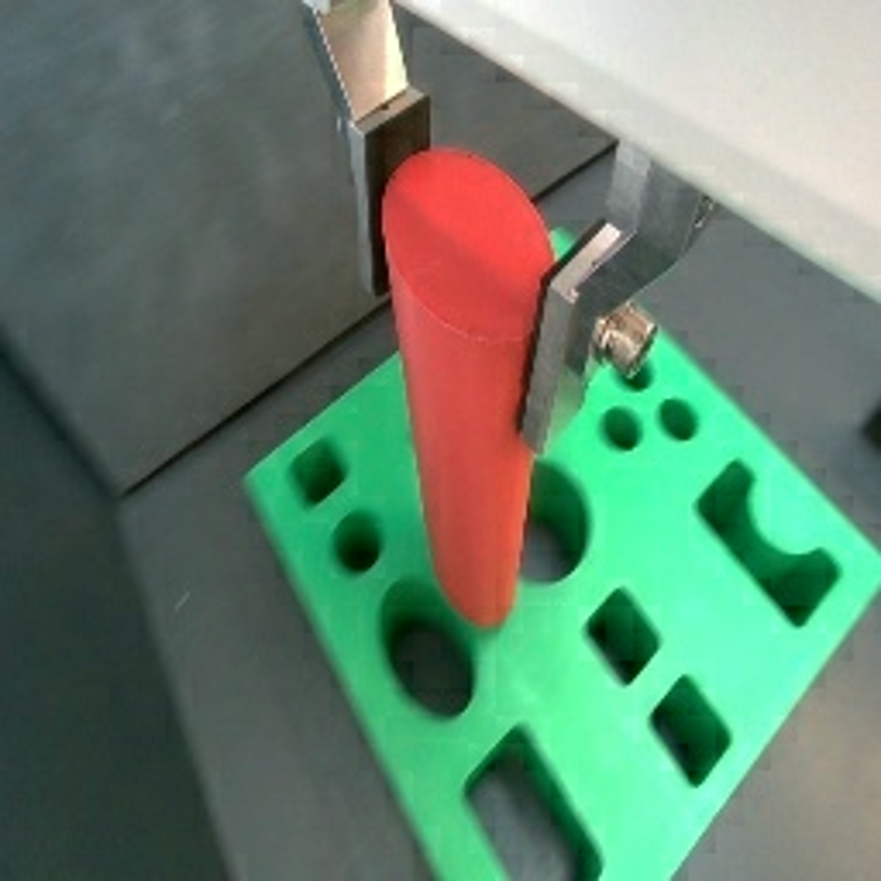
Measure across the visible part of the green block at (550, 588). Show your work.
True size ~ 22.8 cm
Opposite edges: (376, 754), (738, 411)
Size in the image = sqrt((738 - 376)**2 + (754 - 411)**2) = 499 px
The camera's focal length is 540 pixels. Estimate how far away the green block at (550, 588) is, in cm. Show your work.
Depth = focal length * true size / size in the image = 540 * 22.8 / 499 = 24.7 cm
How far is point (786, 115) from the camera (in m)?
0.060
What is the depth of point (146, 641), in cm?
29.5
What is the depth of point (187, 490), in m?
0.344
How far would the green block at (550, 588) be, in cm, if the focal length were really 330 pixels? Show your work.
Depth = focal length * true size / size in the image = 330 * 22.8 / 499 = 15.1 cm
